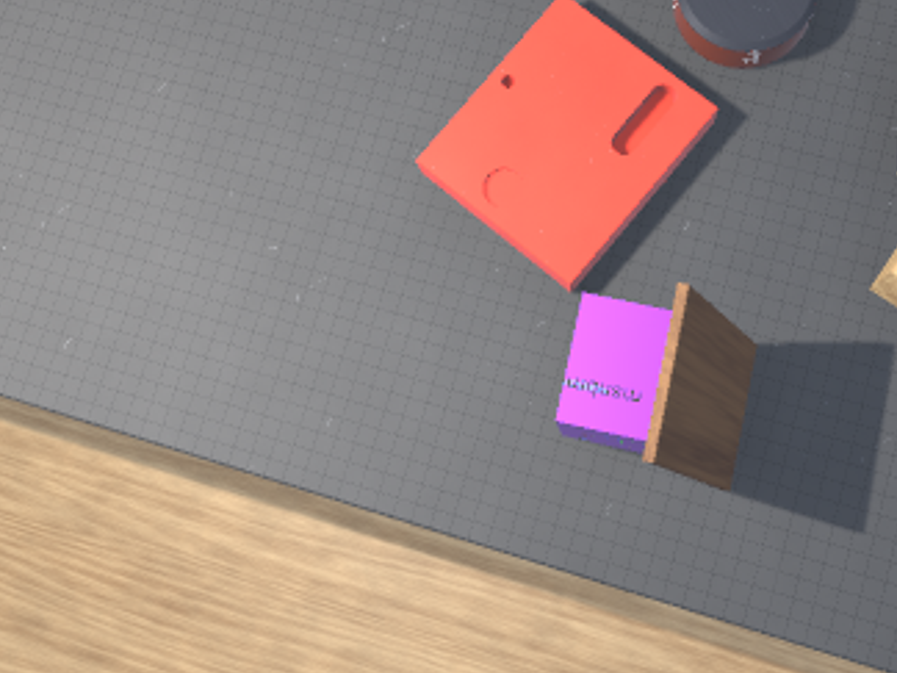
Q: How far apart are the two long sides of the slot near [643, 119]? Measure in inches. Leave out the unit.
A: 0.6
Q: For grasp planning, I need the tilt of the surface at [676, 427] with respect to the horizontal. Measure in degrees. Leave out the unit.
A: 68
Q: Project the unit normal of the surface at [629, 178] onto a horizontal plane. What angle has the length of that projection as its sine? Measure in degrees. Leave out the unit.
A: 1
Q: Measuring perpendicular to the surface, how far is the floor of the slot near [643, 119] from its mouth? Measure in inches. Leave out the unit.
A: 0.5
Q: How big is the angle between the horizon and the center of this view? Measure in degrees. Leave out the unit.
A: 79
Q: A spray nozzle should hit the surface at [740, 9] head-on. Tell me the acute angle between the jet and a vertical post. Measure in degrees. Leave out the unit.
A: 0
